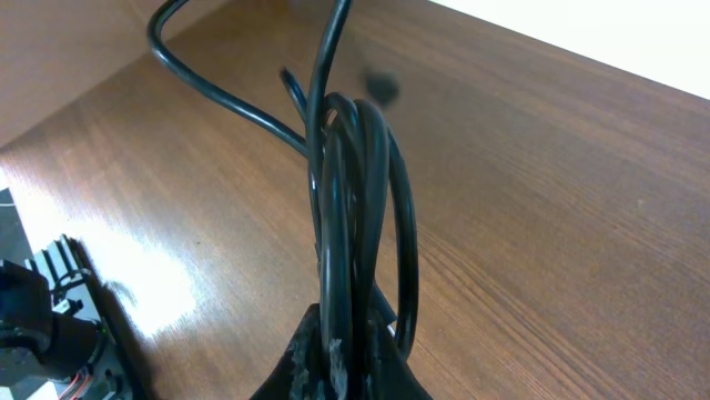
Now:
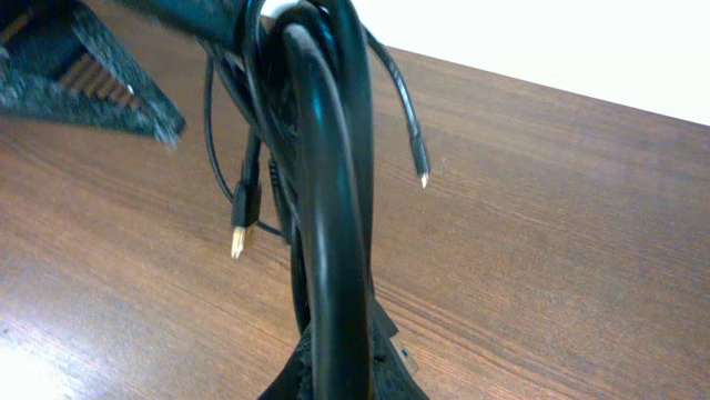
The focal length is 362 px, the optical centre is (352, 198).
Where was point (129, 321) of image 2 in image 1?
[284, 268]
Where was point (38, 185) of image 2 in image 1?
[240, 133]
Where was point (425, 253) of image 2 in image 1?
[592, 301]
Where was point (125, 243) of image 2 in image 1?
[295, 200]
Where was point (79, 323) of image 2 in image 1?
[247, 256]
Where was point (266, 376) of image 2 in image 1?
hidden
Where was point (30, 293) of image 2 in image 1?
[219, 220]
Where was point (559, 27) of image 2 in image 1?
out of view
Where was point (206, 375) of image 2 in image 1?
hidden
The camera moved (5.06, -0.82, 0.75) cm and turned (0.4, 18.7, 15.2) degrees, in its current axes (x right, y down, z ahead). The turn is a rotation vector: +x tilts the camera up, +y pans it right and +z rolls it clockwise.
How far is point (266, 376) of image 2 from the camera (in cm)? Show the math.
Same point in image 1: hidden, so can't triangulate
Depth by eye ≈ 36.7 cm
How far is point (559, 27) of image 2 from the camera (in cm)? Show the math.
Same point in image 1: out of view, so can't triangulate
Depth by eye ≈ 48.1 cm
